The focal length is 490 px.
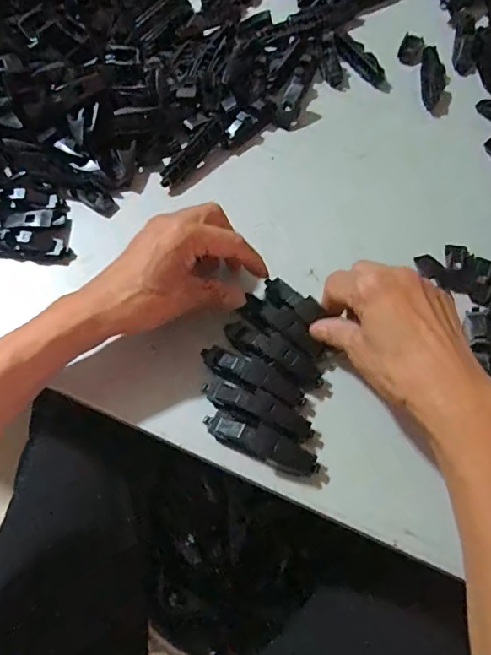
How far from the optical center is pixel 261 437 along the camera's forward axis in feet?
1.035

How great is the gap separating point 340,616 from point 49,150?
49.1 centimetres

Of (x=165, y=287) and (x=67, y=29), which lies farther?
(x=67, y=29)

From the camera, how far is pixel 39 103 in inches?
16.54

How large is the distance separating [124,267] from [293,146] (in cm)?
23.4

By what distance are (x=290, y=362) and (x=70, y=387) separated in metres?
0.164

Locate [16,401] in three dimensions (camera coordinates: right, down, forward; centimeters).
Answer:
(-15.0, 4.8, 31.9)

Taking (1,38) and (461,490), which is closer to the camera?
(461,490)

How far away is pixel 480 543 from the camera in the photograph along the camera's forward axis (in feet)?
0.789

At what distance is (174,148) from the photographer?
1.452ft

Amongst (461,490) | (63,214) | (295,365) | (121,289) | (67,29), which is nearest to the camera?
(461,490)

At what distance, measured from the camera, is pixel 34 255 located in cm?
39.8

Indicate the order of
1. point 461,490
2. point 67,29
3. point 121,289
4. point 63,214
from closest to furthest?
point 461,490, point 121,289, point 63,214, point 67,29

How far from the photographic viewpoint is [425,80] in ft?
1.615

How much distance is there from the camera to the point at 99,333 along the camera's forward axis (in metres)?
0.314

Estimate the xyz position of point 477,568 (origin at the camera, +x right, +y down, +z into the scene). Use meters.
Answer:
(0.116, 0.120, 0.242)

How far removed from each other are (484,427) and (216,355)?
18.1 cm

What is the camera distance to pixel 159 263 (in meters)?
0.314

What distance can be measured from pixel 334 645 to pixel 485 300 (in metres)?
0.326

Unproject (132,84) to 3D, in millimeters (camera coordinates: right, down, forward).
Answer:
(-103, -222, 444)

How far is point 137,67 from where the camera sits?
45.8cm

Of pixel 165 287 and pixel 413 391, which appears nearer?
pixel 413 391

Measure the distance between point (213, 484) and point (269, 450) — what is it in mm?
231
